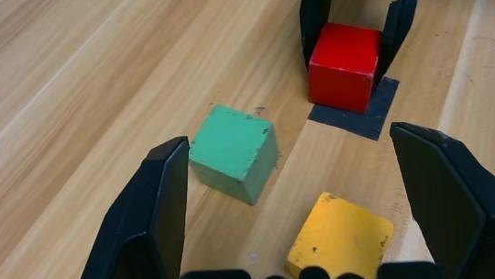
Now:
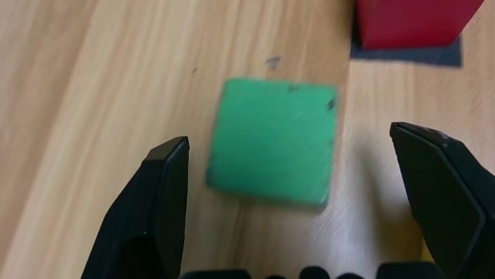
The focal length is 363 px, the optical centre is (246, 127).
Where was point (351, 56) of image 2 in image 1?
[308, 118]
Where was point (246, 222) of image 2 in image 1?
[207, 198]
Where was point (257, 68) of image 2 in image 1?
[248, 111]
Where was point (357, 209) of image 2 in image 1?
[277, 209]
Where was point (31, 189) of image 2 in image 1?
[93, 147]
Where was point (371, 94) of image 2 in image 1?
[312, 143]
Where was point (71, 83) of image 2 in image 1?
[137, 93]
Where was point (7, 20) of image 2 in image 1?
[115, 49]
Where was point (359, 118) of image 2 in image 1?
[299, 156]
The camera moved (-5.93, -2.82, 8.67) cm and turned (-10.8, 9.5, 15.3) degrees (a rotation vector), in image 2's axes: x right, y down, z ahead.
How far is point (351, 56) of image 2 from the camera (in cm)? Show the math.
Same point in image 1: (308, 118)
Lens distortion: small
Corrected for the turn = (308, 118) rotated by (10.8, -9.5, -15.3) degrees = (235, 41)
Shift in x = 235 - 351 = -116 px
Pixels from centre = 235 - 246 = -11 px
Depth = (focal length * move right - pixels from centre * move ahead) / shift = (363 * (-5.93) - (-11) * 8.67) / (-116) = (-2152.59 - (-95.37)) / (-116) = -2057.22 / (-116) = 17.7 cm
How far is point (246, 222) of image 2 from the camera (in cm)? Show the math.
Same point in image 1: (207, 198)
Lens distortion: small
Corrected for the turn = (207, 198) rotated by (10.8, -9.5, -15.3) degrees = (158, 146)
Shift in x = 158 - 246 = -88 px
Pixels from centre = 158 - 246 = -88 px
Depth = (focal length * move right - pixels from centre * move ahead) / shift = (363 * (-5.93) - (-88) * 8.67) / (-88) = (-2152.59 - (-762.96)) / (-88) = -1389.63 / (-88) = 15.8 cm
